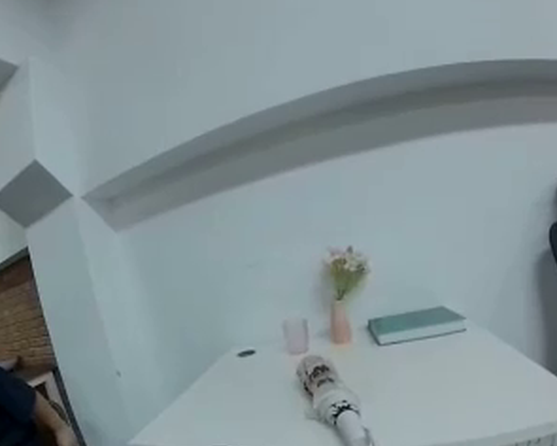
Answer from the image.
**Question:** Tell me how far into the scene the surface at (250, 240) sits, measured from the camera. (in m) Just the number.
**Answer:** 1.00

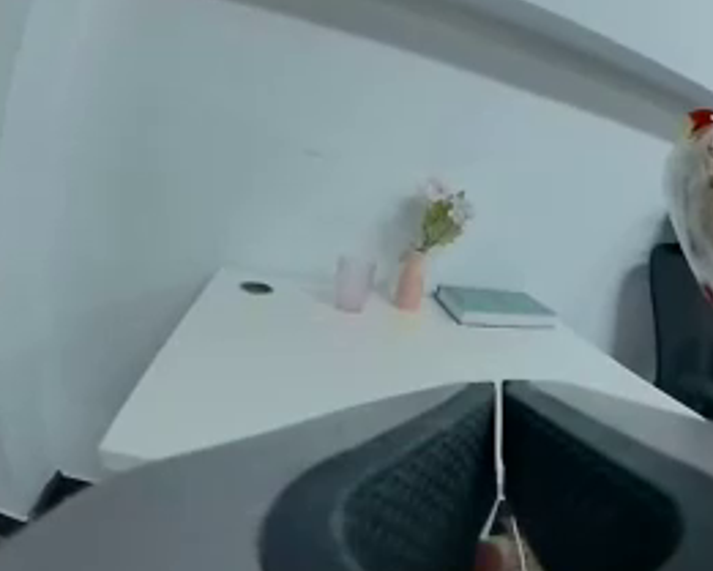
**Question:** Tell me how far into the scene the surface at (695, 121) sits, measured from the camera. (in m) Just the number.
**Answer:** 0.15

